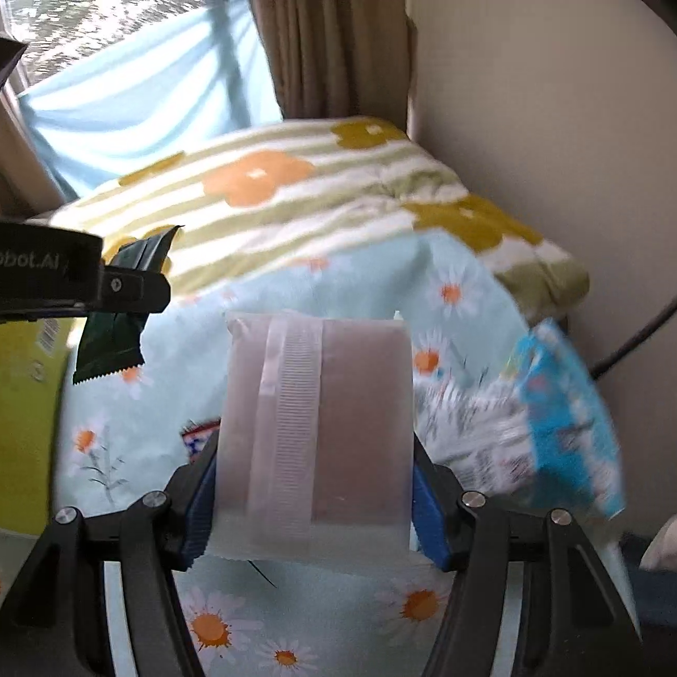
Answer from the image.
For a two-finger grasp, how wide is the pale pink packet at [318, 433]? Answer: Something like 6.5 centimetres.
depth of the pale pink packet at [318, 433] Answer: Depth: 10.1 centimetres.
